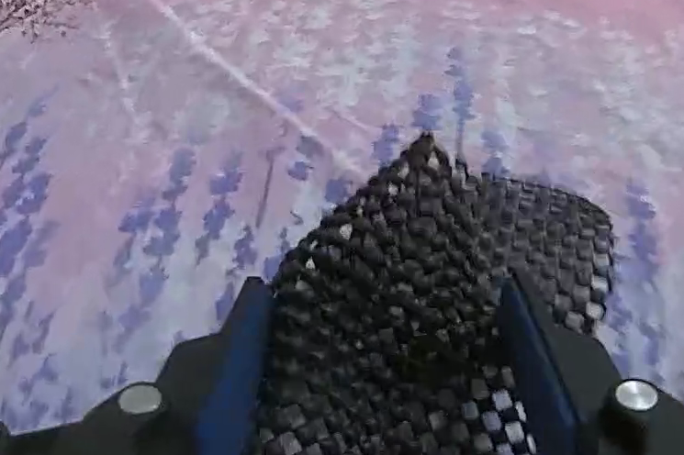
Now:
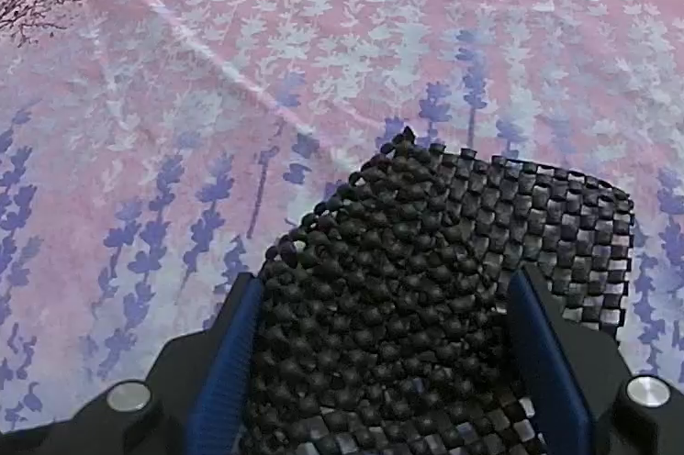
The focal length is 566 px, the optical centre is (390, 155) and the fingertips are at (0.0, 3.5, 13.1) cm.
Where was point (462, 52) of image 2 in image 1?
[452, 68]
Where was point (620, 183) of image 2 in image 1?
[593, 191]
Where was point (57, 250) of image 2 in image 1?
[74, 234]
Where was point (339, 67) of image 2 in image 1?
[339, 77]
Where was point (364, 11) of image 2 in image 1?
[363, 26]
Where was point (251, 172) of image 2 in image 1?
[258, 168]
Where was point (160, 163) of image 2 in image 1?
[172, 157]
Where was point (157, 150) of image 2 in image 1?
[169, 145]
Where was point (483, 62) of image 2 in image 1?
[471, 78]
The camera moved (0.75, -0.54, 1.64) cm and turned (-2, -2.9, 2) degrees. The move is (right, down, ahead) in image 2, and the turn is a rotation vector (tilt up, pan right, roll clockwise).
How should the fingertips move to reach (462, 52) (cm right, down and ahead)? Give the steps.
Match in image 1: (452, 68)
Lens distortion: small
Without the rotation = (452, 68) rotated by (2, 2.9, -2) degrees = (478, 44)
Shift in x = 478 - 462 = 16 px
Pixels from centre = 478 - 390 = 88 px
Depth = (focal length * move right - pixels from centre * move ahead) / shift = (566 * 0.75 - 88 * 1.64) / 16 = (424.5 - 144.32) / 16 = 280.18 / 16 = 17.5 cm
Right of the camera = (x - centre x) * depth / focal length = (462 - 390) * 17.5 / 566 = 2.2 cm
Down from the camera = (y - centre y) * depth / focal length = (52 - 155) * 17.5 / 566 = -3.2 cm
Offset = (right, down, depth) - fingertips = (2.2, -3.2, 17.5) - (0.0, 3.5, 13.1) = (2.2, -6.7, 4.4) cm
Between the fingers? no
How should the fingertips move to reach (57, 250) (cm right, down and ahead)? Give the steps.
Match in image 1: (74, 234)
Lens distortion: too large to triangulate
Depth by eye ~ 13.8 cm
Right of the camera ~ -9.4 cm
Down from the camera ~ 2.7 cm
Offset = (right, down, depth) - fingertips = (-9.4, 2.7, 13.8) - (0.0, 3.5, 13.1) = (-9.4, -0.8, 0.7) cm
Between the fingers? no
